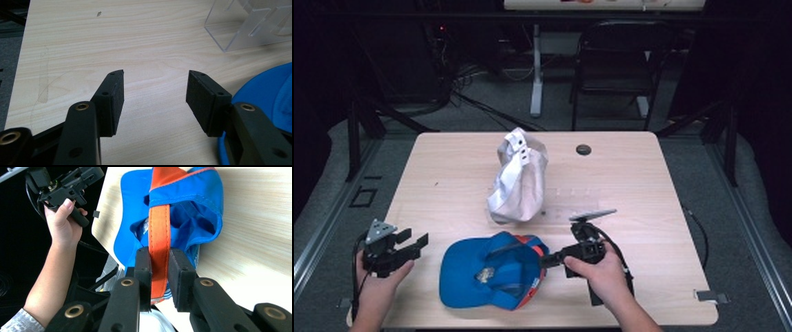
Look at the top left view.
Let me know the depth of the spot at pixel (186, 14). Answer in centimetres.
27.6 cm, roughly.
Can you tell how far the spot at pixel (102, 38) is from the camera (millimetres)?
Somewhere near 223 mm.
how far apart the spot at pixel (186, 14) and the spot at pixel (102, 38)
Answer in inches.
About 6.4 in apart.
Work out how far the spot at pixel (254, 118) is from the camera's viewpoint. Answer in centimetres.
Roughly 6.4 cm.
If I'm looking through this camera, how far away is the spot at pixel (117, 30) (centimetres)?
Roughly 23.5 cm from the viewpoint.
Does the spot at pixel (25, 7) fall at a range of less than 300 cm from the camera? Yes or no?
yes
